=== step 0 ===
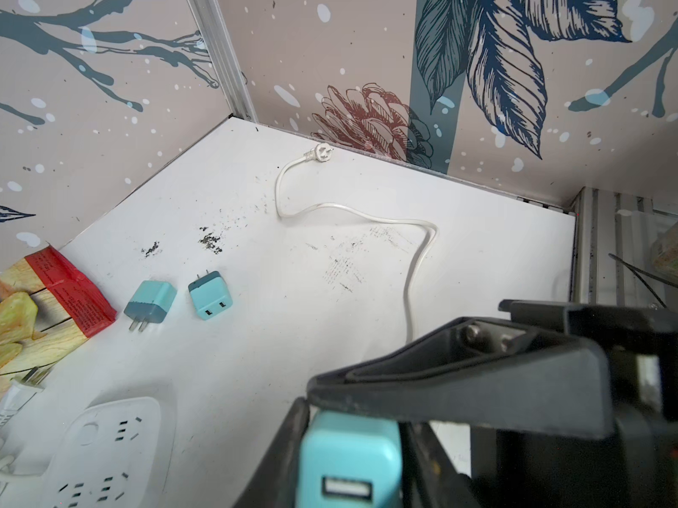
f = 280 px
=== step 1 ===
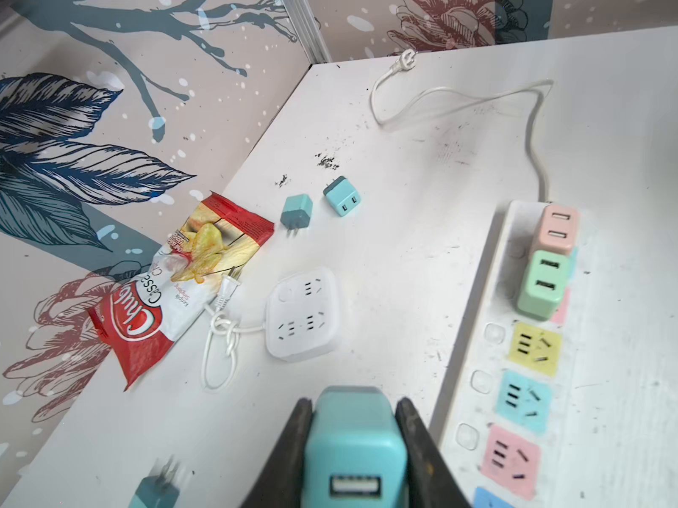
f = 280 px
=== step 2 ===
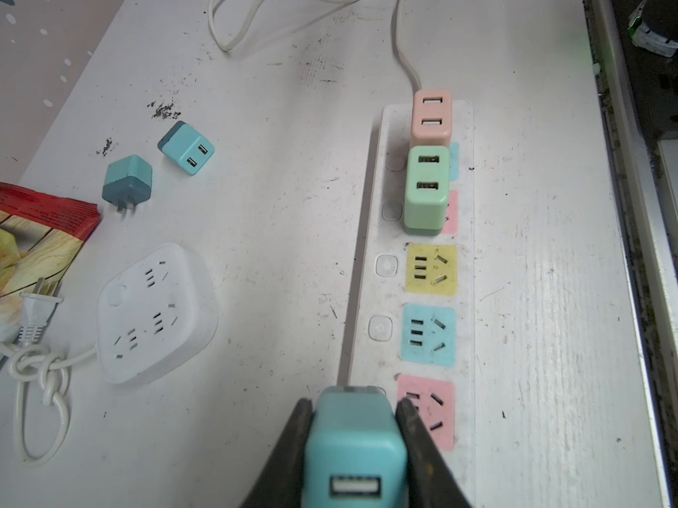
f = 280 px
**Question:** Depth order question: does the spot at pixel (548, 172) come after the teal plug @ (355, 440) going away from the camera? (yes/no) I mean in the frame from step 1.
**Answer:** Yes.

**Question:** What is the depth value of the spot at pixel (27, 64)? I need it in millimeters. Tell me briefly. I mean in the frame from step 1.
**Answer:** Along the camera's viewing axis, the spot at pixel (27, 64) is 393 millimetres out.

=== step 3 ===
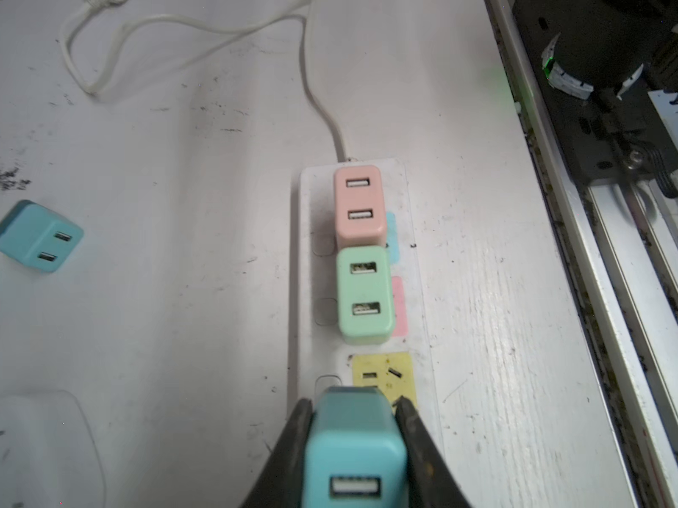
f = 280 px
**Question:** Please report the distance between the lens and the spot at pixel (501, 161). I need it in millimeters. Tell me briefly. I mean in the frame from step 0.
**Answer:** The spot at pixel (501, 161) is at a depth of 480 millimetres.

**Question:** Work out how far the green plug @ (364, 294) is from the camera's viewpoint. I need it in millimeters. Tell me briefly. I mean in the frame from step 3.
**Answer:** The green plug @ (364, 294) is at a depth of 132 millimetres.

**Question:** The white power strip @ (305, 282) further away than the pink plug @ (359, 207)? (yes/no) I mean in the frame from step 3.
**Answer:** Yes.

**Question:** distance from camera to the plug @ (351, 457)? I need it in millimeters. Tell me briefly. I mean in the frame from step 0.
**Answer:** From the lens, the plug @ (351, 457) is about 69 millimetres away.

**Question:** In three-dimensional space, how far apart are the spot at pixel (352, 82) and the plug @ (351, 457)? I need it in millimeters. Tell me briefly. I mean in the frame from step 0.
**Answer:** Between the spot at pixel (352, 82) and the plug @ (351, 457), the distance is 557 millimetres.

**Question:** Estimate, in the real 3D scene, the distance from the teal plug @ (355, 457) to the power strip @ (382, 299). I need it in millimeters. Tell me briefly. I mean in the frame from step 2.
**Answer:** Measured point to point, the teal plug @ (355, 457) and the power strip @ (382, 299) are 135 millimetres apart.

